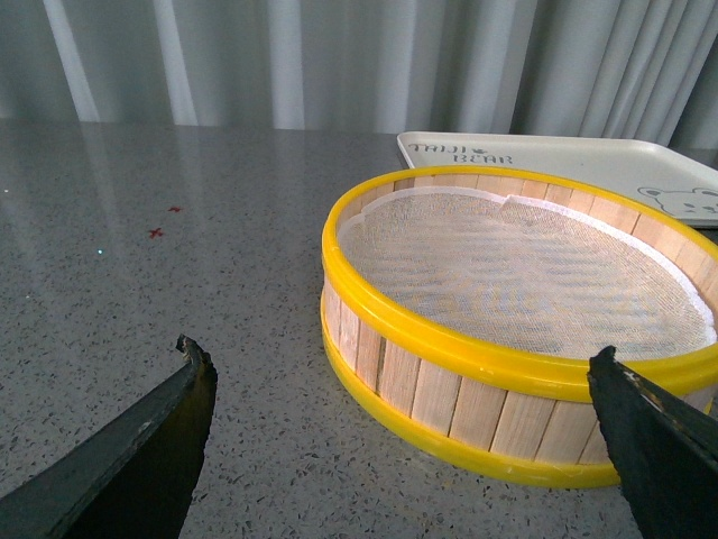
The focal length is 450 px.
lateral correction for the steamer basket located at (505, 412) - right
the steamer basket located at (505, 412) approach-axis distance ahead of gripper - 0.048 m
